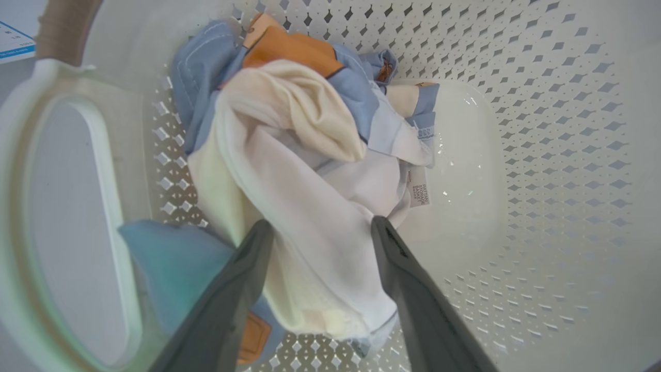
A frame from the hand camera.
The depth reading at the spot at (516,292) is 180 millimetres.
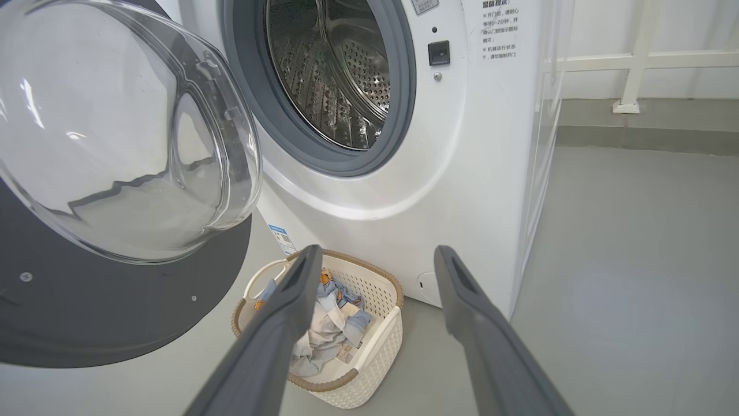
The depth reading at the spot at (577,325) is 473 millimetres.
